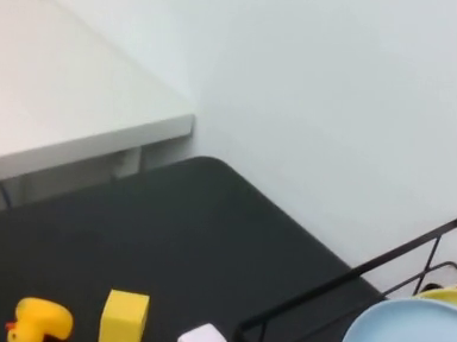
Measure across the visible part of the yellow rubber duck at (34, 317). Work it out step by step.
Actual span ≈ 3.6 cm
Edges: (26, 298), (43, 338)
Apparent span = sqrt((43 - 26)^2 + (338 - 298)^2) = 43 px
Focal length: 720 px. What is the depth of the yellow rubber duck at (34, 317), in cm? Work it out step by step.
Distance = focal length * actual span / apparent span = 720 * 3.6 / 43 = 60.3 cm
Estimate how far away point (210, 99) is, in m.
0.988
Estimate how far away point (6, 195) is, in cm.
83.2
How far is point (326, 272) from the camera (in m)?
0.742
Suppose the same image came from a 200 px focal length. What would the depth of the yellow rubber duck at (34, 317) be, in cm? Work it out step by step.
Distance = focal length * actual span / apparent span = 200 * 3.6 / 43 = 16.7 cm
